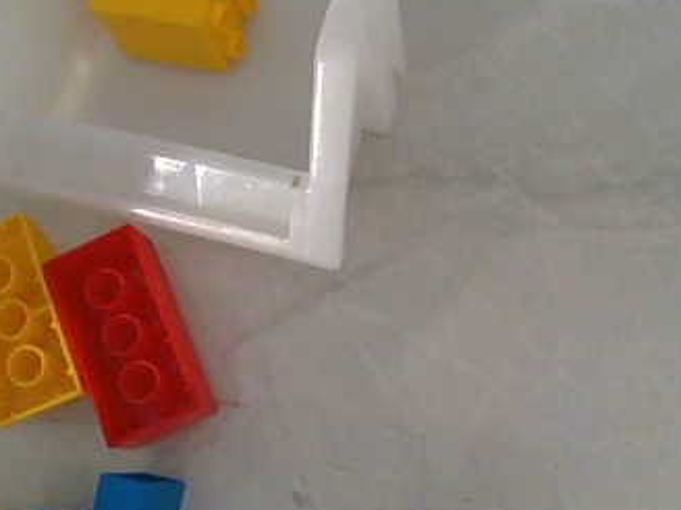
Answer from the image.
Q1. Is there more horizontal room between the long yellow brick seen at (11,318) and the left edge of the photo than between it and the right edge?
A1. No

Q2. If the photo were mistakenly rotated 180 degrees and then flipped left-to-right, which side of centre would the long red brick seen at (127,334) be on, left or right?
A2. Left

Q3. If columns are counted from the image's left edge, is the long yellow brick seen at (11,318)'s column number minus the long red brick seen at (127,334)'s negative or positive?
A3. Negative

